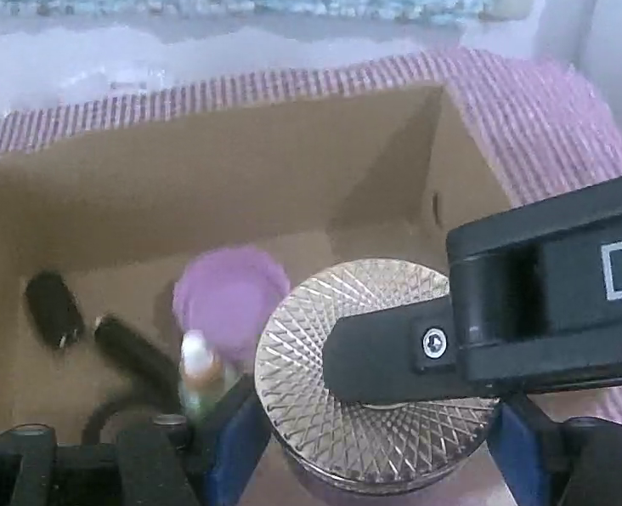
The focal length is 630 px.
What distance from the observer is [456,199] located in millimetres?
363

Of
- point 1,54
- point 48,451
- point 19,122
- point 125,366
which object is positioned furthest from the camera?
point 1,54

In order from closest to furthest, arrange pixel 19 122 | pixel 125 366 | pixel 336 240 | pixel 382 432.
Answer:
pixel 382 432, pixel 125 366, pixel 336 240, pixel 19 122

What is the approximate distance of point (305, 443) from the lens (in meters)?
0.12

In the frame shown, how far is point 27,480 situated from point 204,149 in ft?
0.98

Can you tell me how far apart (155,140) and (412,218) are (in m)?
0.18

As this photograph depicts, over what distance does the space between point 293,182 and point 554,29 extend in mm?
864

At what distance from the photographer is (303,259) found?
1.353 feet

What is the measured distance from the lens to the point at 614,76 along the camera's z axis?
3.256 ft

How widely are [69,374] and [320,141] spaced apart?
20.7cm

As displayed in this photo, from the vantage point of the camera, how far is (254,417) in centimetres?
12.8

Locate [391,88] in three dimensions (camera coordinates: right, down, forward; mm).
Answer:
(45, -94, 356)

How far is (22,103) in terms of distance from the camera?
0.99 m

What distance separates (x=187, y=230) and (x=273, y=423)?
0.29 m

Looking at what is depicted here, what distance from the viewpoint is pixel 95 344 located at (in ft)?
1.23

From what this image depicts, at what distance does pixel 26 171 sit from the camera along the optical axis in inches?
13.63

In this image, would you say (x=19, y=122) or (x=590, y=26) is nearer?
(x=19, y=122)

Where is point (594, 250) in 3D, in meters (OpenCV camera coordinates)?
(0.027, 0.000, 0.057)

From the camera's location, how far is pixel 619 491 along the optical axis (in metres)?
0.08

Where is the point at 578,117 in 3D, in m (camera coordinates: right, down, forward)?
(0.224, -0.115, 0.497)

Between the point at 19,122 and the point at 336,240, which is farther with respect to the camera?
the point at 19,122

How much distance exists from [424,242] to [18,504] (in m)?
0.37

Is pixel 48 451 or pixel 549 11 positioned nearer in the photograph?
pixel 48 451
